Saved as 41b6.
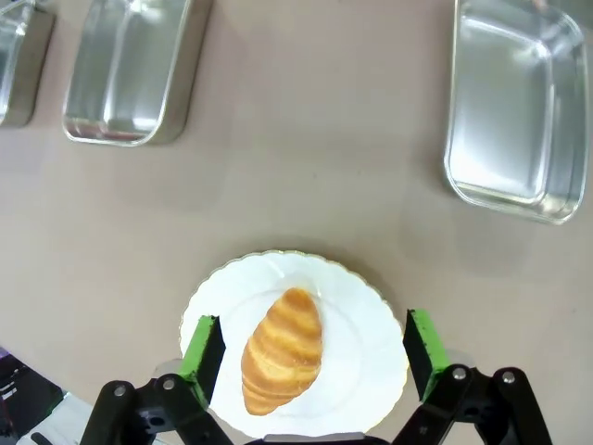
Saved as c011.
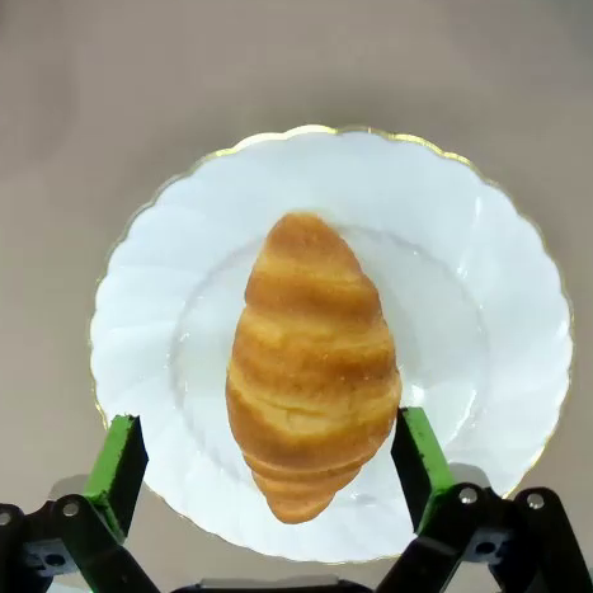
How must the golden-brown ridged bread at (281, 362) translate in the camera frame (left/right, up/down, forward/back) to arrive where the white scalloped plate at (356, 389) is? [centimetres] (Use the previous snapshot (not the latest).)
right by 7.1, down by 4.2, forward by 2.8
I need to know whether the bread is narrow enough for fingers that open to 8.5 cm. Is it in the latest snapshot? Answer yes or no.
yes
